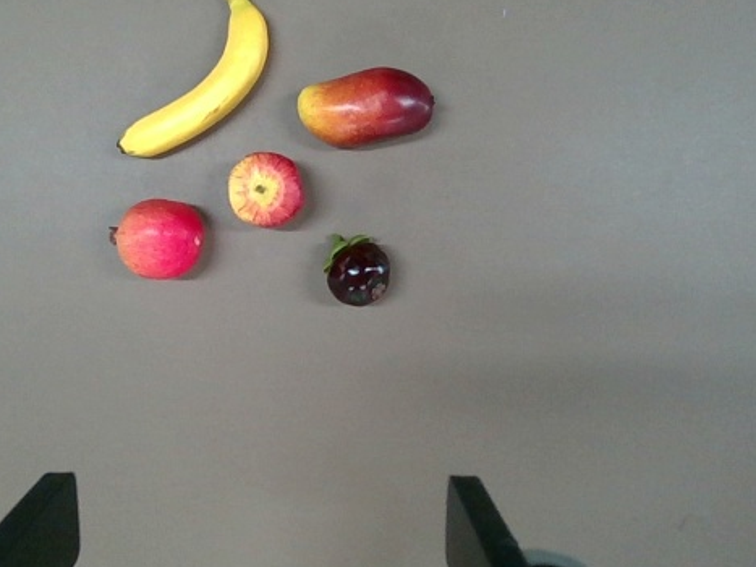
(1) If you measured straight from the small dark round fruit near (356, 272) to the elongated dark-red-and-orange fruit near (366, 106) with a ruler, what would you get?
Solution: approx. 5.8 inches
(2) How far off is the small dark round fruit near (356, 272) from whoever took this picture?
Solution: approx. 22.3 inches
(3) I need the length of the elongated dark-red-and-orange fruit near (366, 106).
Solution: approx. 4.7 inches
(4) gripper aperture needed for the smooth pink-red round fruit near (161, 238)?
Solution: approx. 3.3 inches
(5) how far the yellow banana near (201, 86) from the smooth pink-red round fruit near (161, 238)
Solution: approx. 5.7 inches
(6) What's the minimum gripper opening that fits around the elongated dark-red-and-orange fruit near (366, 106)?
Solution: approx. 2.6 inches
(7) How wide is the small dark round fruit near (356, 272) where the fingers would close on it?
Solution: approx. 2.3 inches
